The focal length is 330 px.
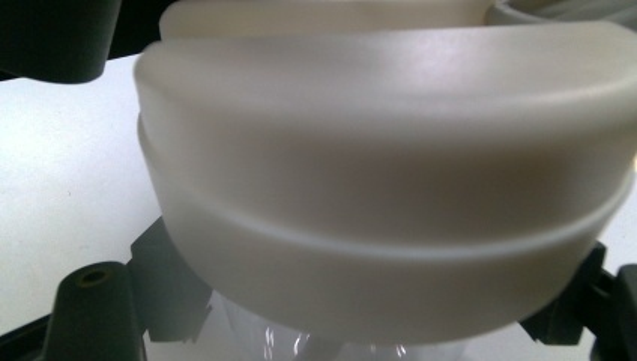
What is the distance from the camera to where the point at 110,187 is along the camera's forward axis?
19.6 cm

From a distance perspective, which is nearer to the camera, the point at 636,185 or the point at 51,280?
the point at 51,280

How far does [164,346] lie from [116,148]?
0.570 feet

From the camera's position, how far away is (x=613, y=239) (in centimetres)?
17.4

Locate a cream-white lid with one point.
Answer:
(383, 173)

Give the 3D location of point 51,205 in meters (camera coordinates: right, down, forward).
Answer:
(-0.149, 0.014, 0.181)

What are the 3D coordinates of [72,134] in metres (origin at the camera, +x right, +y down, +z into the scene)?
(-0.184, -0.034, 0.244)

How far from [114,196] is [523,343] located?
216mm

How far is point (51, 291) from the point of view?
0.459 feet

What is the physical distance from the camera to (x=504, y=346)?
0.13m

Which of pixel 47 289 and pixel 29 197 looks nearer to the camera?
pixel 47 289

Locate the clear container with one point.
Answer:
(301, 342)

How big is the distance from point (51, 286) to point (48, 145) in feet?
0.45

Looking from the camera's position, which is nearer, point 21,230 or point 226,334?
point 226,334

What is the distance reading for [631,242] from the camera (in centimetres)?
17.2

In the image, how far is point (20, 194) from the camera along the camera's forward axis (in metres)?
0.19

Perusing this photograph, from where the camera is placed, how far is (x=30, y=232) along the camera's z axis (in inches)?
6.50

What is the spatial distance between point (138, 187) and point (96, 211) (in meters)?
0.03

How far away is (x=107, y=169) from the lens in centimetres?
21.0
